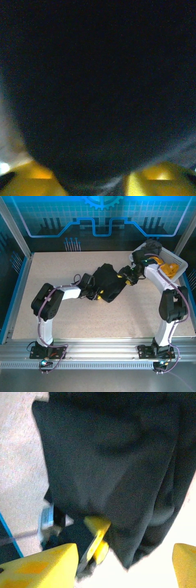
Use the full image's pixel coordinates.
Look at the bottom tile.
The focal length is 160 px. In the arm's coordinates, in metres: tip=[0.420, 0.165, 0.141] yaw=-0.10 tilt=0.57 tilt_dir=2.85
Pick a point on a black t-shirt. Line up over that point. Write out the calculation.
Black t-shirt: at (125, 486)
Going straight down, the gripper lands at: (179, 489)
Offset right in the image: about -0.058 m
Offset up in the image: about 0.002 m
Image right, in the arm's axes = (cos(yaw), sin(yaw)) = (cos(-0.10), sin(-0.10)) = (0.995, -0.100)
Image up, in the arm's axes = (-sin(yaw), cos(yaw)) = (0.100, 0.995)
Move = offset right * image right + offset up * image up = -0.058 * (0.995, -0.100) + 0.002 * (0.100, 0.995) = (-0.058, 0.008) m
Target = tip + move = (0.420, 0.165) + (-0.058, 0.008) = (0.362, 0.173) m
Distance to move = sqrt((-0.058)^2 + 0.008^2) = 0.059 m
Lined up already (within 0.02 m)? 0.059 >= 0.02, so no
